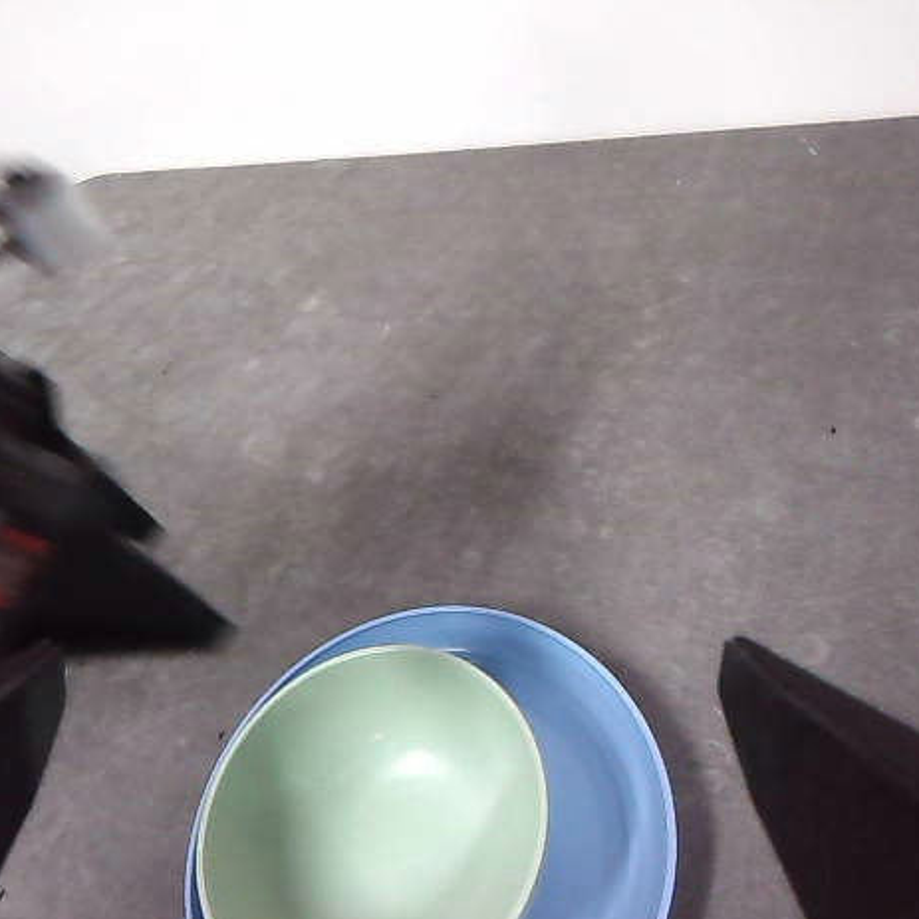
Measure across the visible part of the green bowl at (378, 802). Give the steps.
Real size ≈ 13.2 cm
Edge pixels: (209, 788), (544, 788)
Size in the image = 544 - 209 = 335 px
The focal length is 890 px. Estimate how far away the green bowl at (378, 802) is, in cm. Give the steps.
Distance from the camera = focal length · real size / size in the image = 890 · 13.2 / 335 = 35.1 cm
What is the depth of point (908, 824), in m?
0.084
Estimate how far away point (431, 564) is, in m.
0.475
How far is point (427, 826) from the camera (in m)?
0.378
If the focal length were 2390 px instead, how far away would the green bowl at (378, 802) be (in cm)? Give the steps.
Distance from the camera = focal length · real size / size in the image = 2390 · 13.2 / 335 = 94.2 cm
